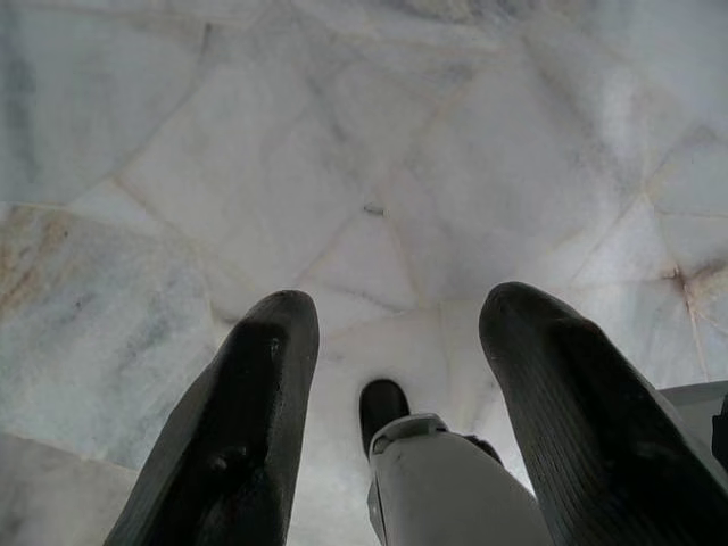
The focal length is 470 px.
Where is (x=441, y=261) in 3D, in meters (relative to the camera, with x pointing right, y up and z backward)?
(0.108, 0.018, -0.688)

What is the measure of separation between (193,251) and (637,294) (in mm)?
669

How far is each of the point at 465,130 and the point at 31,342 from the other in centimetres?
71.8

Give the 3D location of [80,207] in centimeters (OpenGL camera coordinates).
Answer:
(-43.5, 9.9, -68.9)

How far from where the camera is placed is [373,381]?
0.664 metres

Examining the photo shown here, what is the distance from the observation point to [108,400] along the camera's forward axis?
657 mm

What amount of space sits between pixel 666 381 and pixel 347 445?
1.578ft

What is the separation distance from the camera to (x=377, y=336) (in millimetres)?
672

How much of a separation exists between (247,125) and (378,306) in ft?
1.127

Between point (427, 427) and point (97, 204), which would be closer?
point (427, 427)

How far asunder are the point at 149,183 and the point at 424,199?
417mm

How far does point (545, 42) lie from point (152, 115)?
0.632m

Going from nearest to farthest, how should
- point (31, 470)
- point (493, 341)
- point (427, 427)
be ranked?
point (493, 341)
point (427, 427)
point (31, 470)

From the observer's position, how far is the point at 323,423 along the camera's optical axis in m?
0.656

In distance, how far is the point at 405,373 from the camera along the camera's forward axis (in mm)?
667

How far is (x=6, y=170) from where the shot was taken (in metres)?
0.696

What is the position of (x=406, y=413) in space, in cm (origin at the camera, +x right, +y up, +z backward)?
(5.2, -19.6, -64.7)

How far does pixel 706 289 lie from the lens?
700 millimetres

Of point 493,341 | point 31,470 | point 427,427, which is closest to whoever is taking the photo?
point 493,341

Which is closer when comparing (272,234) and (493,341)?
(493,341)

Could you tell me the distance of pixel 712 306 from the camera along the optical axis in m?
0.698

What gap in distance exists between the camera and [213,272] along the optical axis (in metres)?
0.680

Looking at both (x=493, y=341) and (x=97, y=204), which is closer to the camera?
(x=493, y=341)
